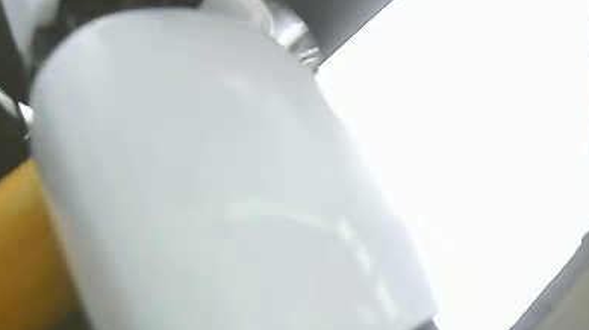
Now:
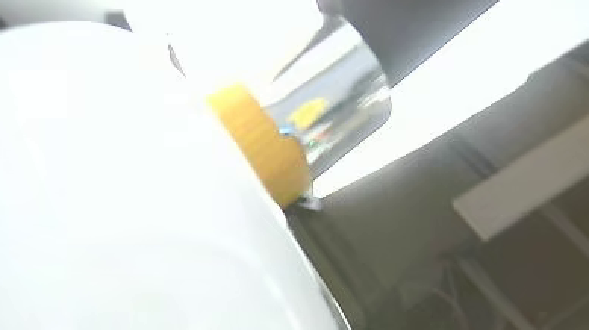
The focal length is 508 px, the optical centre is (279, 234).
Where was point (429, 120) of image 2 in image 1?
[513, 301]
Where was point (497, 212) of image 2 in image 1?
out of view
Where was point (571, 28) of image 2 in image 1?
out of view
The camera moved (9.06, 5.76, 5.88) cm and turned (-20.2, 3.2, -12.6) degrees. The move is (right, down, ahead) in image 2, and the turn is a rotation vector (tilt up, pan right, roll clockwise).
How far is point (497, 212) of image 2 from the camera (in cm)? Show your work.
Same point in image 1: out of view, so can't triangulate
Depth by eye ≈ 195.0 cm
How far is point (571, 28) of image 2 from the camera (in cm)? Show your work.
Same point in image 1: out of view, so can't triangulate
Depth by eye ≈ 59.8 cm
